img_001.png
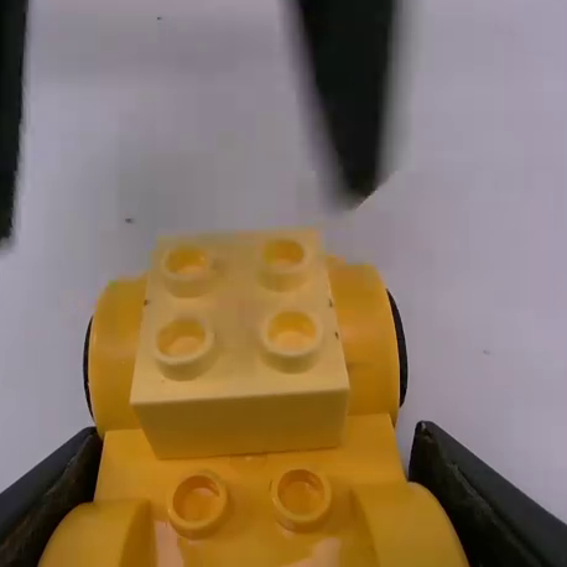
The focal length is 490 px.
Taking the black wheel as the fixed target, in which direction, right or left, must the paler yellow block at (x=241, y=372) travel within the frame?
right

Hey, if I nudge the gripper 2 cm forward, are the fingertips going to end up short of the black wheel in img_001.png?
nope

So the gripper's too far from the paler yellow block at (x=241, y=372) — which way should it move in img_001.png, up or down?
up

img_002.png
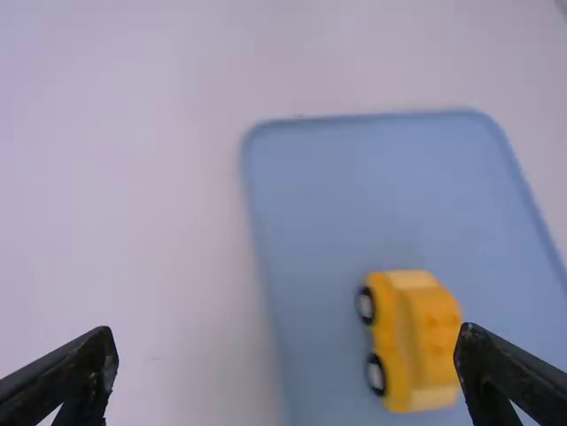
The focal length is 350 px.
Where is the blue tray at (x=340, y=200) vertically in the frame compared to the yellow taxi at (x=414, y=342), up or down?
up

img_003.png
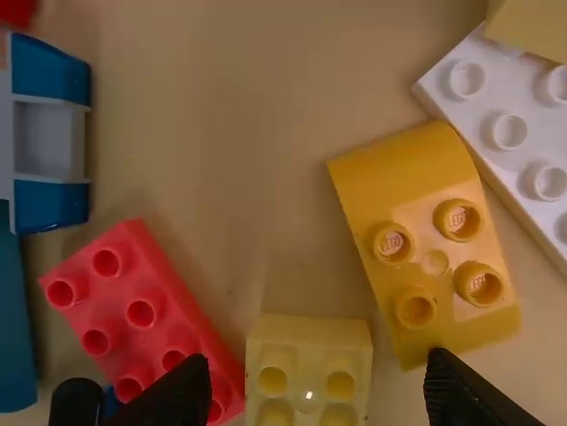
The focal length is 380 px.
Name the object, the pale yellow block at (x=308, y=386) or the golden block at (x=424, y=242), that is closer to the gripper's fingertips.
the pale yellow block

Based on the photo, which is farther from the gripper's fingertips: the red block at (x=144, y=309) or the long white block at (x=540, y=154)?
the long white block

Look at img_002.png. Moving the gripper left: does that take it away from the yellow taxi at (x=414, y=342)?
yep

